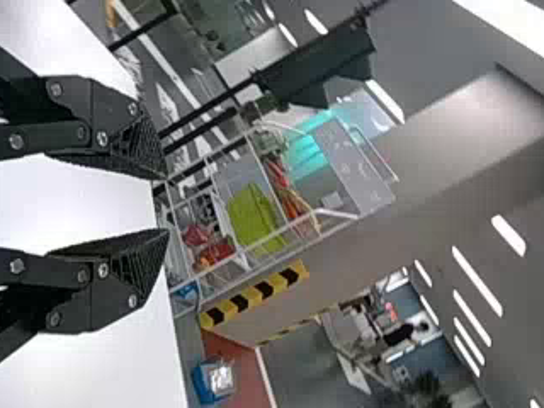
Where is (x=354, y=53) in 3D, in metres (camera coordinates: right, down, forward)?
(0.526, -0.960, 2.311)

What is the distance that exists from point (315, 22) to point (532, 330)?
644.2cm

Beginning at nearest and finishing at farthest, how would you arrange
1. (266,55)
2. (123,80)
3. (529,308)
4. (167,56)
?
(123,80)
(529,308)
(167,56)
(266,55)

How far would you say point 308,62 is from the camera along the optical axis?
7.646ft

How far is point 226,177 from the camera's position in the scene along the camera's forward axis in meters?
2.438

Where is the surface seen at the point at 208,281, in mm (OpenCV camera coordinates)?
(-326, 398, 1925)

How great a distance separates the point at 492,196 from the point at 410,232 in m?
0.635

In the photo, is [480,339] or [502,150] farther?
[480,339]

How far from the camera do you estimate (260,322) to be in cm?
274.2

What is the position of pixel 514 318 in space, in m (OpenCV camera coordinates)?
(3.523, 1.671, 5.127)

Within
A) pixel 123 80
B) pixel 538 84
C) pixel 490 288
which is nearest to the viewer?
pixel 123 80

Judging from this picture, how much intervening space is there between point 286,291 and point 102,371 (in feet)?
7.003

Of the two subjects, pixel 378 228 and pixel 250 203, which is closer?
pixel 250 203

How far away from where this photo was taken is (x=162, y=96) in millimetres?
4644

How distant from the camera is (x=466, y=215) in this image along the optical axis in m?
2.541

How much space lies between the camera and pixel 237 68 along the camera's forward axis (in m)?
11.717

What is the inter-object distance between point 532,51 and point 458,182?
94.0cm

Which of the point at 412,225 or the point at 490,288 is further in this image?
the point at 490,288

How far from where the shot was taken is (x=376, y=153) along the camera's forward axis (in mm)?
2341

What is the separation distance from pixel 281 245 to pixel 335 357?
499.4cm

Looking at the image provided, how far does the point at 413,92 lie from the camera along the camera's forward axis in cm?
434.9

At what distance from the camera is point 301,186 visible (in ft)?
8.994

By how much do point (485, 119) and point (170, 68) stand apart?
16.700ft
